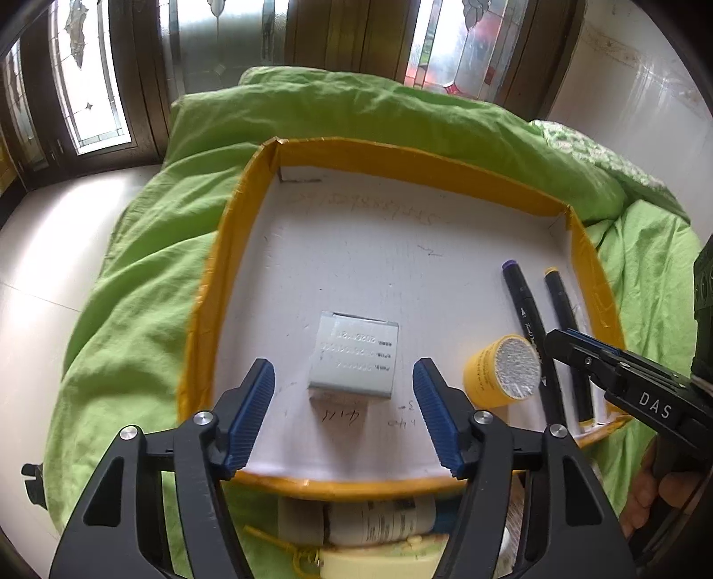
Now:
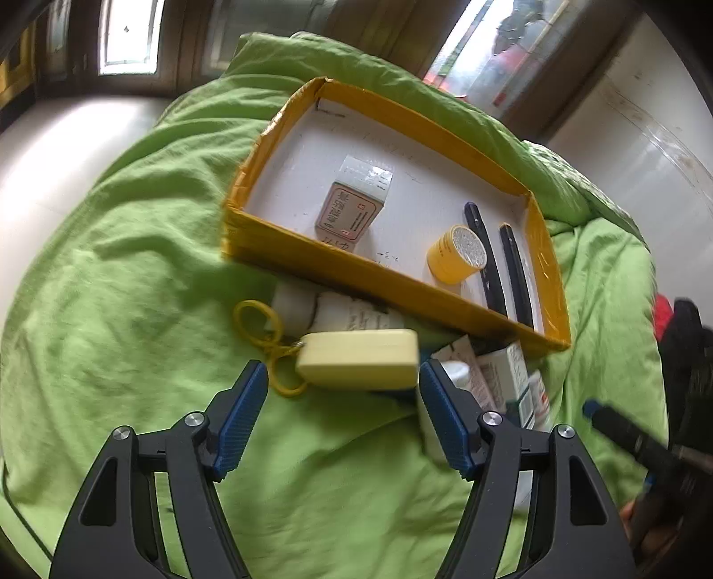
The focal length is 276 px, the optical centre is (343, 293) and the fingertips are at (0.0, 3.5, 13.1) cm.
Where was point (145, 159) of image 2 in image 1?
[94, 339]
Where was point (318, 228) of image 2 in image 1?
[315, 400]
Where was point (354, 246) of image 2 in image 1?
[366, 412]
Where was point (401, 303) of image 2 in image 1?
[432, 490]
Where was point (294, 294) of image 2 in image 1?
[299, 515]
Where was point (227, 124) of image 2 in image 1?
[169, 257]
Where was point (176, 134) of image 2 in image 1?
[118, 291]
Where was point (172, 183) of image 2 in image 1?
[127, 377]
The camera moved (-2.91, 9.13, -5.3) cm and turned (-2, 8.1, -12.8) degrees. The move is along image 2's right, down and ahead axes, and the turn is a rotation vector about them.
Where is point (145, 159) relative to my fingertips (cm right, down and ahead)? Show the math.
In image 1: (94, 339)
Lens distortion: too large to triangulate
Depth ≈ 15.3 cm
Right of the camera ≈ -15.3 cm
Down from the camera ≈ -10.4 cm
From the fingertips = (right, down, depth) - fingertips = (-15.3, -10.4, 15.3) - (0.0, 3.5, 13.1) = (-15.3, -13.9, 2.2) cm
Would the fingertips close on that exact spot? no
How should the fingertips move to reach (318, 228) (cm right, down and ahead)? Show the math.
In image 1: (315, 400)
Lens distortion: small
Without the rotation = (315, 400) rotated by (2, -8.1, 12.8) degrees = (253, 379)
Shift in y = 379 - 228 = 151 px
Pixels from centre = 379 - 293 = 86 px
Depth = (focal length * move down - pixels from centre * move ahead) / shift = (276 * 9.13 - 86 * (-5.3)) / 151 = (2519.88 - (-455.8)) / 151 = 2975.68 / 151 = 19.7 cm
Right of the camera = (x - centre x) * depth / focal length = (318 - 343) * 19.7 / 276 = -1.8 cm
Down from the camera = (y - centre y) * depth / focal length = (228 - 293) * 19.7 / 276 = -4.6 cm
From the fingertips = (right, down, depth) - fingertips = (-1.8, -4.6, 19.7) - (0.0, 3.5, 13.1) = (-1.8, -8.1, 6.6) cm
Would the fingertips close on that exact spot? no
